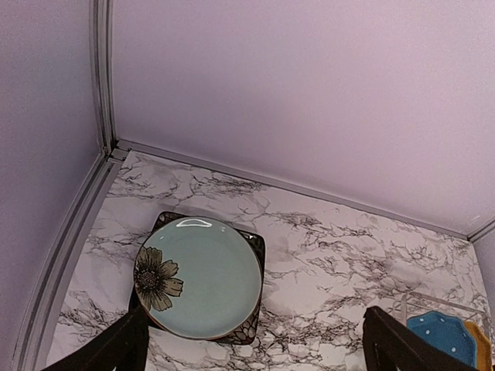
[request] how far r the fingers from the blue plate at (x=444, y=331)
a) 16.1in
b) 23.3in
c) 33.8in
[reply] a
